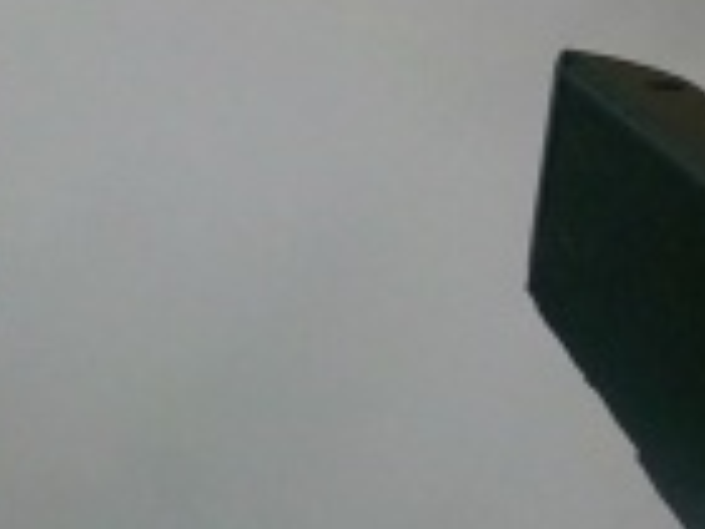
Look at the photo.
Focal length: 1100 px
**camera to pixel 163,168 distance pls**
roughly 22.4 centimetres

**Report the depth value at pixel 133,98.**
roughly 23.4 centimetres

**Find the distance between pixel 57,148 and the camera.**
roughly 22.0 centimetres

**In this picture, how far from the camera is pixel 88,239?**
roughly 20.9 centimetres

